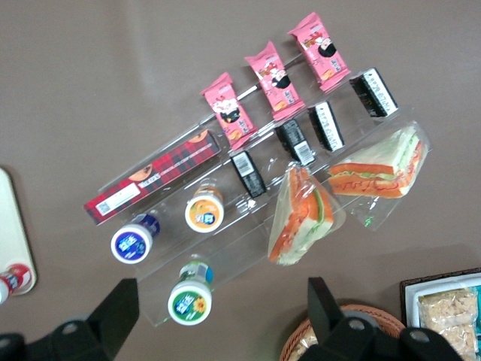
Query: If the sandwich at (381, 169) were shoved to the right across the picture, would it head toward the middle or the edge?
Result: the edge
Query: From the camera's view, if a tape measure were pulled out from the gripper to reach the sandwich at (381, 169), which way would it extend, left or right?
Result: right
